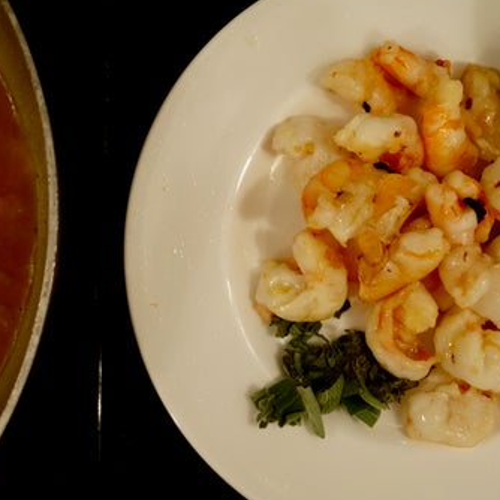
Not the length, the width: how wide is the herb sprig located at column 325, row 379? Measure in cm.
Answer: Somewhere near 5.8cm.
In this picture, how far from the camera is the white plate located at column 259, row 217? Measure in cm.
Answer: That's 40.8cm.
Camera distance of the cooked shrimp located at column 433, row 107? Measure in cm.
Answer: It's roughly 39.0cm from the lens.
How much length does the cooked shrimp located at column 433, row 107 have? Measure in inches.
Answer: Roughly 2.1in at its longest.
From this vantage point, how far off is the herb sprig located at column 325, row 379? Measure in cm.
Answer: The camera is 39.5cm from the herb sprig located at column 325, row 379.
